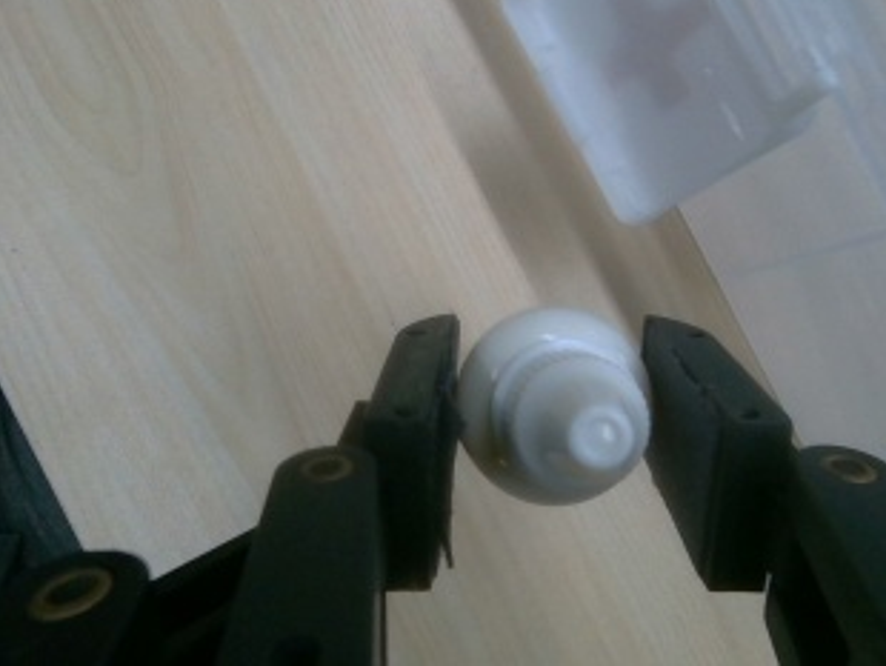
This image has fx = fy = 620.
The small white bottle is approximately 2.7 centimeters in width.
